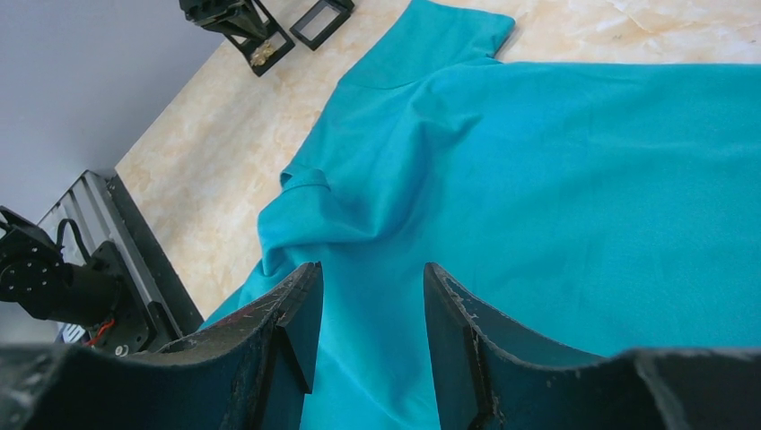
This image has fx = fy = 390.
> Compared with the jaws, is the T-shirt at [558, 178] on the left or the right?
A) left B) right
B
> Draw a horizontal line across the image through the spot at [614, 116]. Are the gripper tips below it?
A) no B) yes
B
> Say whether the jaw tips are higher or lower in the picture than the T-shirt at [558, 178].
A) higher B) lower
B
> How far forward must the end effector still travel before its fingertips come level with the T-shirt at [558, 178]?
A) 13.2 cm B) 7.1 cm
A
